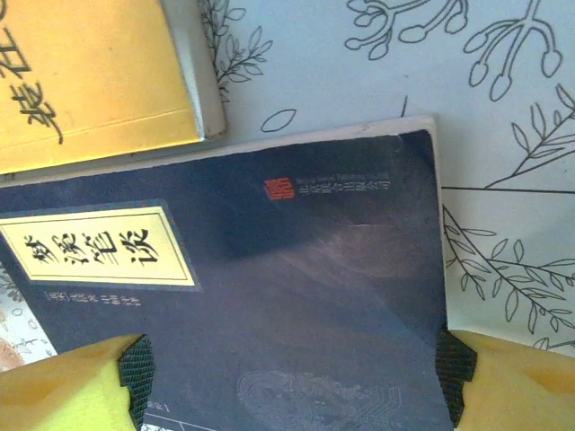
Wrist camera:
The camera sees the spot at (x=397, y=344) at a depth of 10.1 centimeters.
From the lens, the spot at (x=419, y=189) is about 8.1 centimeters away.
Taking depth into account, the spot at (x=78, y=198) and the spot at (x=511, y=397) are 13.1 centimeters apart.
